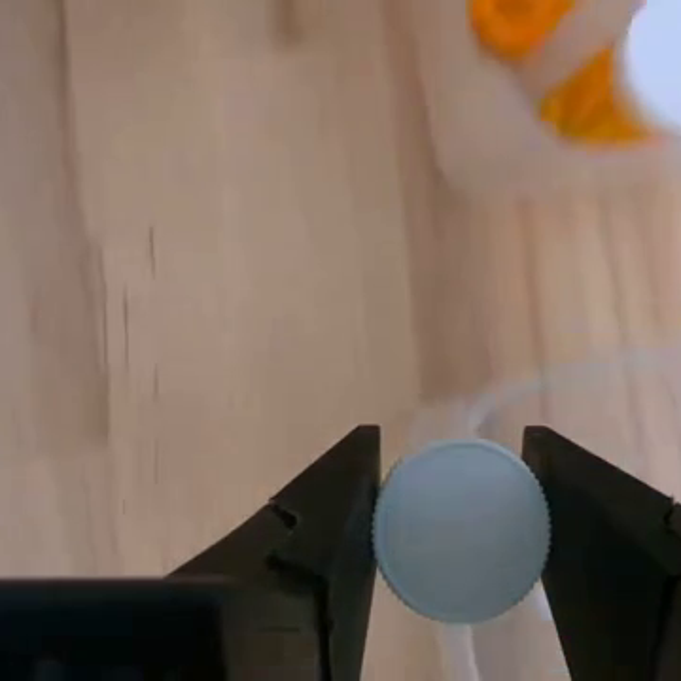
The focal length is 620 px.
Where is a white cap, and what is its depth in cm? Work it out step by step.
Location: (462, 530)
Edges: (461, 441), (461, 621)
Span in pixels = 621 - 441 = 180 px
Actual span ≈ 2.4 cm
Depth = focal length × actual span / span in pixels = 620 × 2.4 / 180 = 8.3 cm
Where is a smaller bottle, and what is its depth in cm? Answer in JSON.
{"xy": [651, 82], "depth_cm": 18.4}
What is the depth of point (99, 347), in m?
0.21
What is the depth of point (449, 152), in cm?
24.3
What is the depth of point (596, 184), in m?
0.26
